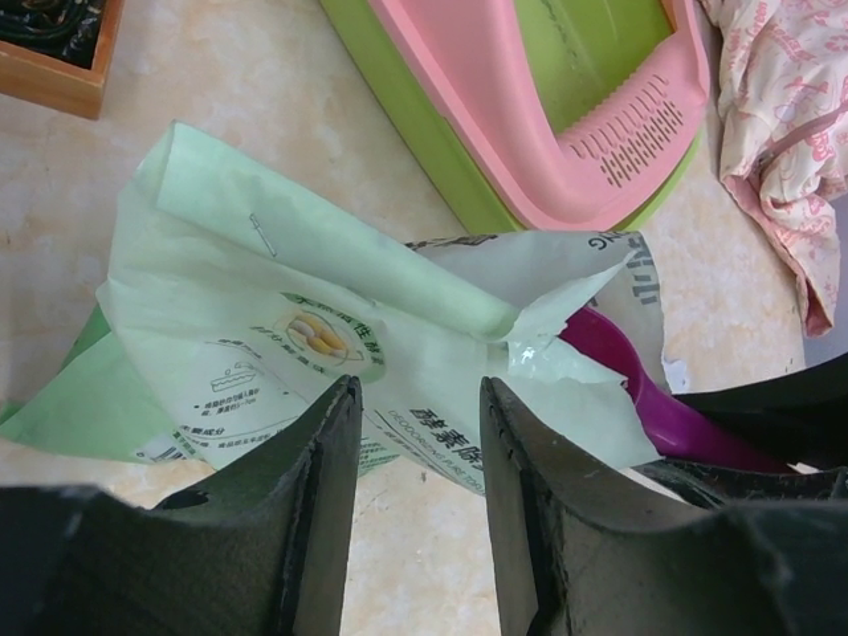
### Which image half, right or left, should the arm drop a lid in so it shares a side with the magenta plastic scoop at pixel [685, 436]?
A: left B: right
B: right

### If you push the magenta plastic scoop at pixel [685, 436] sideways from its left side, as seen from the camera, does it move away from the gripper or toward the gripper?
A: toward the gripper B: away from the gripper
B: away from the gripper

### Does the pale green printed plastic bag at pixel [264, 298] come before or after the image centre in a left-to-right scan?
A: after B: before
B: before

